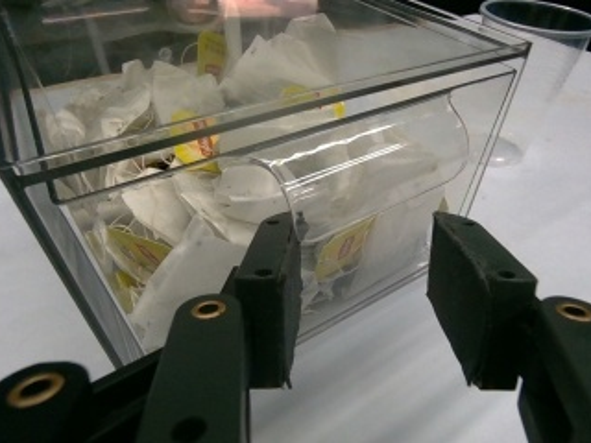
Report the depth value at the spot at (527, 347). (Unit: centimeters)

7 centimeters.

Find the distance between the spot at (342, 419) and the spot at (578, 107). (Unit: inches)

14 inches.

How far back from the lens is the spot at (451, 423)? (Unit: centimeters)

15 centimeters.

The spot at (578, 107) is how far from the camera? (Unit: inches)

14 inches.

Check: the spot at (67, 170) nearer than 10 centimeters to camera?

Yes.

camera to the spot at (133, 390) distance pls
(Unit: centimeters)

6 centimeters.

